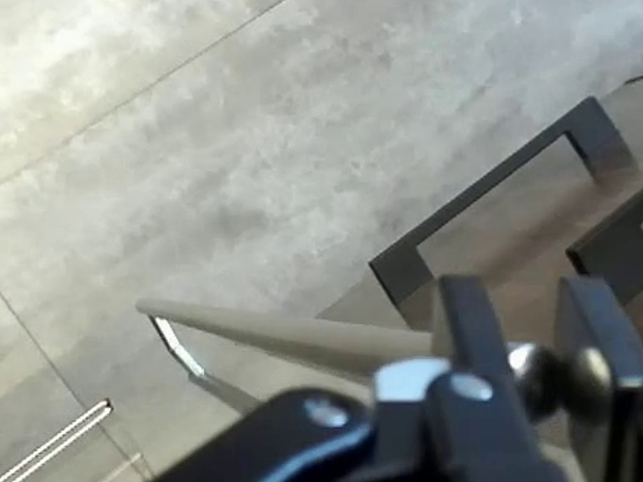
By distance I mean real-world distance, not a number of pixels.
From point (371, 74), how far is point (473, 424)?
0.86m

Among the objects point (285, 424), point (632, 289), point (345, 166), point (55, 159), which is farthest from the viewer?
point (345, 166)

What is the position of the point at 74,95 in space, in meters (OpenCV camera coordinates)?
(-0.214, -0.126, 0.892)

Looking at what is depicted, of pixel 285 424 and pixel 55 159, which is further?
pixel 55 159

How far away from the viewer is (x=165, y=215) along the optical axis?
910 millimetres

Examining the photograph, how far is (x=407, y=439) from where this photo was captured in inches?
4.93

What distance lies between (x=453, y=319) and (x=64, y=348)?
77.1 centimetres

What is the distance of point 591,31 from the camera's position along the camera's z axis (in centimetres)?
102.8

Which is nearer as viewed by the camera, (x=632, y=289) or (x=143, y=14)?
(x=632, y=289)

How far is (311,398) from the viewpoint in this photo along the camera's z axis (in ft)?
0.40

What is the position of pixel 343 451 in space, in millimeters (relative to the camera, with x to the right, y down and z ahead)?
(2, 24, 114)

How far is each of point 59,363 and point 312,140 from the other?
0.30 m

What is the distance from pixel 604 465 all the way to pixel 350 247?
2.680 ft

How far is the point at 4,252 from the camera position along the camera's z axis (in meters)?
0.87

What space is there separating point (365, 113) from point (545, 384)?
81.1cm

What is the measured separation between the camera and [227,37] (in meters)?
0.93

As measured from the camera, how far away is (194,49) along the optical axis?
922mm

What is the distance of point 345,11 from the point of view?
3.153 ft

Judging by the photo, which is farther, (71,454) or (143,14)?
(143,14)

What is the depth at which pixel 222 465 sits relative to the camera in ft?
0.36

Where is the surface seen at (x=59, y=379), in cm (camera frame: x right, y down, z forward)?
(-22.5, 11.9, 88.1)

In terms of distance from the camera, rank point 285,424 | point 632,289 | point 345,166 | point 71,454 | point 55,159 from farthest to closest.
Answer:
point 345,166 → point 55,159 → point 71,454 → point 632,289 → point 285,424

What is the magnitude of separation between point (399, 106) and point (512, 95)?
0.12 meters
